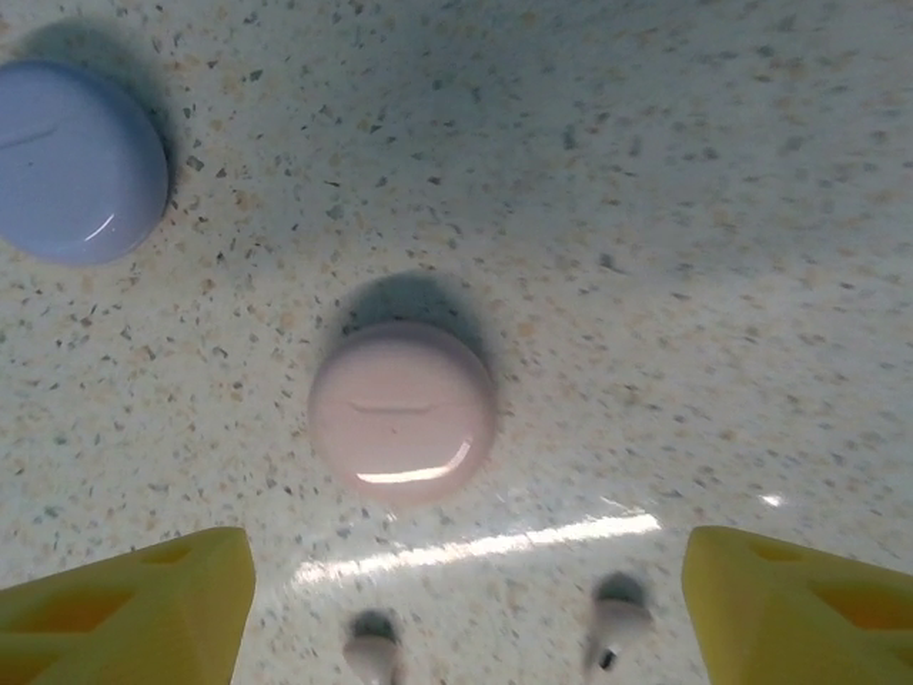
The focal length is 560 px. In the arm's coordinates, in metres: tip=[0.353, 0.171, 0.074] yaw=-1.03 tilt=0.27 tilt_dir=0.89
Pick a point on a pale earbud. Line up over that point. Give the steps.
Pale earbud: at (368, 655)
Spot straight below the gripper: (483, 450)
Offset right in the image ≈ -0.036 m
Offset up in the image ≈ -0.074 m
Image right, in the arm's axes = (cos(yaw), sin(yaw)) = (cos(-1.03), sin(-1.03)) = (0.515, -0.857)
Image up, in the arm's axes = (-sin(yaw), cos(yaw)) = (0.857, 0.515)
Move = offset right · image right + offset up · image up = -0.036 · (0.515, -0.857) + (-0.074) · (0.857, 0.515) = (-0.082, -0.007) m
Goal = tip + move = (0.353, 0.171) + (-0.082, -0.007) = (0.271, 0.164) m
Distance to move = √((-0.082)² + (-0.007)²) = 0.082 m
Lined up to begin with (within 0.02 m)? 0.082 ≥ 0.02, so no
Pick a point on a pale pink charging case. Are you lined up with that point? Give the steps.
Pale pink charging case: at (401, 406)
Spot straight below the gripper: (483, 450)
Offset right in the image ≈ -0.020 m
Offset up in the image ≈ 0.012 m
Image right, in the arm's axes = (cos(yaw), sin(yaw)) = (cos(-1.03), sin(-1.03)) = (0.515, -0.857)
Image up, in the arm's axes = (-sin(yaw), cos(yaw)) = (0.857, 0.515)
Move = offset right · image right + offset up · image up = -0.020 · (0.515, -0.857) + 0.012 · (0.857, 0.515) = (0.000, 0.023) m
Goal = tip + move = (0.353, 0.171) + (0.000, 0.023) = (0.353, 0.194) m
Distance to move = √(0.000² + 0.023²) = 0.023 m
Lined up (within 0.02 m)? 0.023 ≥ 0.02, so no
